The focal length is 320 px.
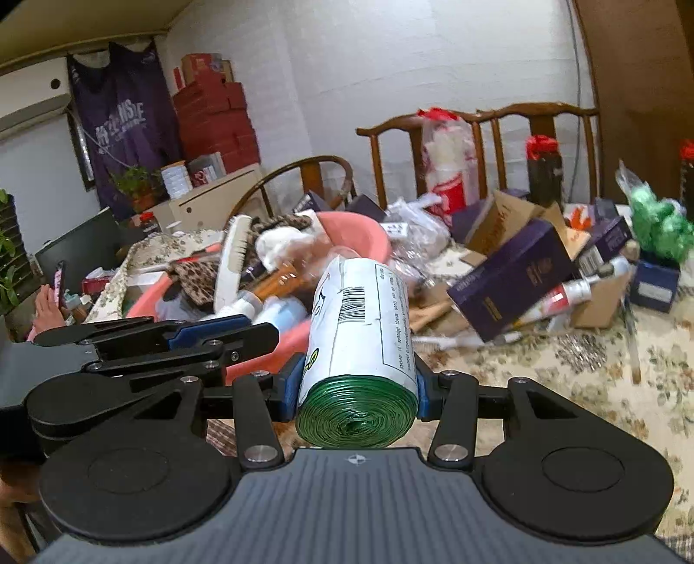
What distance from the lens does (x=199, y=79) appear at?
4.176 feet

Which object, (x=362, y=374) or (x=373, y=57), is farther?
(x=373, y=57)

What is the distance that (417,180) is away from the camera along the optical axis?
3.634 ft

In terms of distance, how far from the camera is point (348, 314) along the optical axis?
0.390ft

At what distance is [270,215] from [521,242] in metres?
1.575

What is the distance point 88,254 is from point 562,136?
7.050 ft

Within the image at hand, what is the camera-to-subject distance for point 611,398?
0.674 feet

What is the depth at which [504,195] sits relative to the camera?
313 mm

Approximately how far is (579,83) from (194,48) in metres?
2.149

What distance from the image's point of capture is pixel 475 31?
1004 mm

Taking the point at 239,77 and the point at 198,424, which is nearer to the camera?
the point at 198,424

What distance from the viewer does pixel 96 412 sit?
0.251 ft

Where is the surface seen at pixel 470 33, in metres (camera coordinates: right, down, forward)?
(0.478, -1.047, 1.017)

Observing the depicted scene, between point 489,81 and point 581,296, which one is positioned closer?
point 581,296

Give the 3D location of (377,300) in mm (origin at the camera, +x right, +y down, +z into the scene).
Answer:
(8, 7, 127)

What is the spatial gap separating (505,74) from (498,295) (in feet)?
4.200

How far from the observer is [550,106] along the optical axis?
920mm
